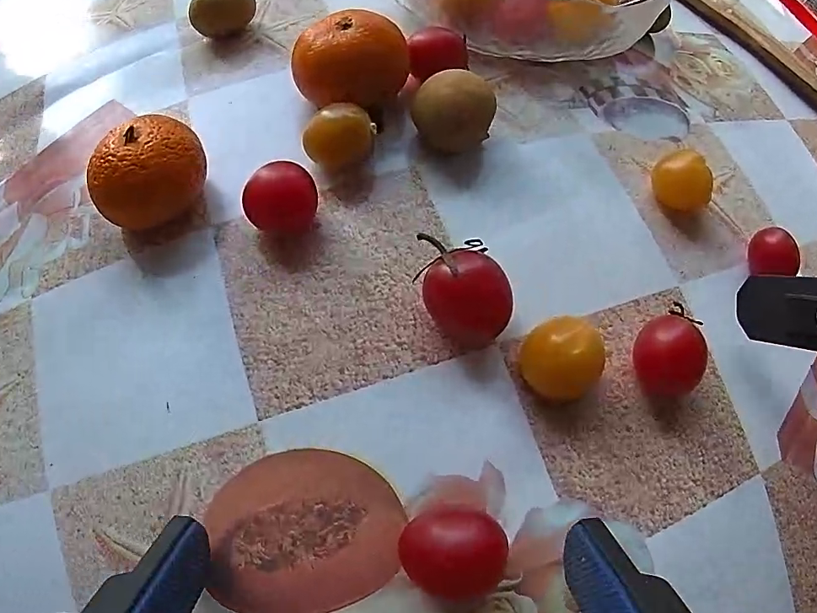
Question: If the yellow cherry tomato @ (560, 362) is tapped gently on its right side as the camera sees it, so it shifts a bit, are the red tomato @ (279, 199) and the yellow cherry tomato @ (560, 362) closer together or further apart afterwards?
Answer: Closer together

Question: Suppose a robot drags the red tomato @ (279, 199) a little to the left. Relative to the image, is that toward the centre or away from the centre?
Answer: Away from the centre

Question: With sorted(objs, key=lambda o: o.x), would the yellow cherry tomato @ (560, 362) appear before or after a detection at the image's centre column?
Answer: After

